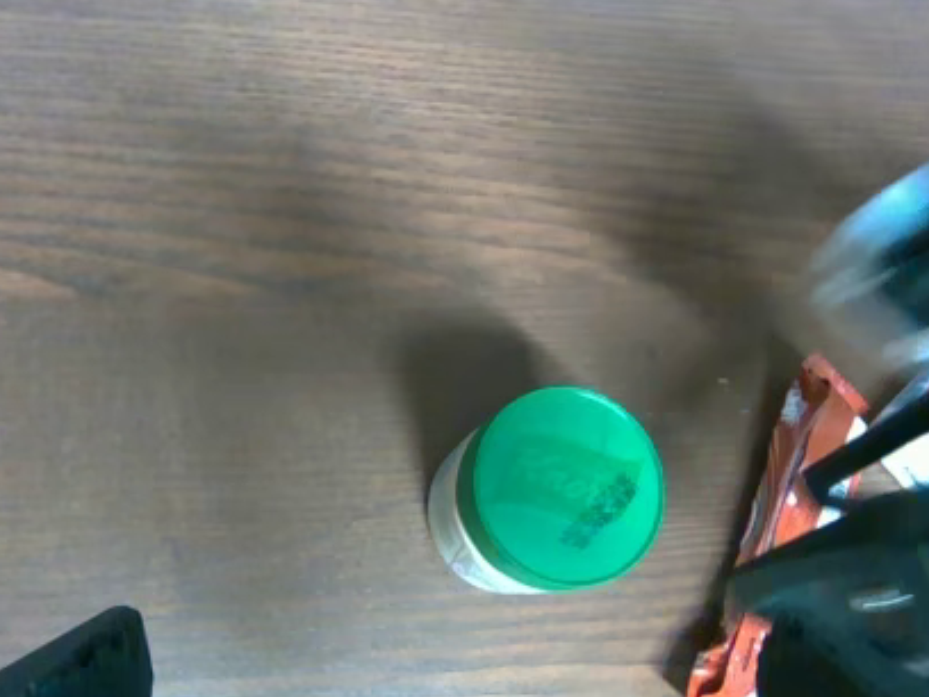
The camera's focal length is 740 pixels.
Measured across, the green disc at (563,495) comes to 2.7 inches.
